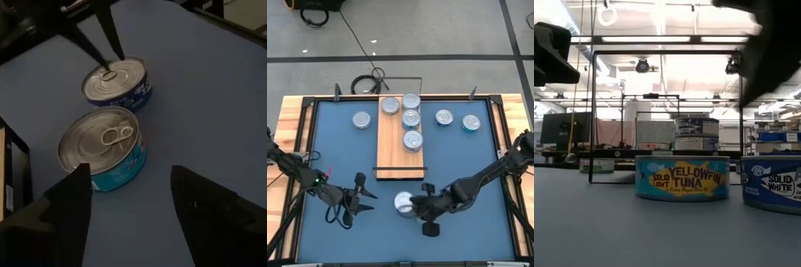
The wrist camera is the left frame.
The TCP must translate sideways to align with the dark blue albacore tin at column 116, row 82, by 0.3 inches to the left.
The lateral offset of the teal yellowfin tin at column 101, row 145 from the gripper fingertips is 0.9 inches to the left.
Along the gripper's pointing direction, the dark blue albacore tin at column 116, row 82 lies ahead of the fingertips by 7.9 inches.
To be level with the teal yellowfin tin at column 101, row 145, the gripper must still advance 4.8 inches.
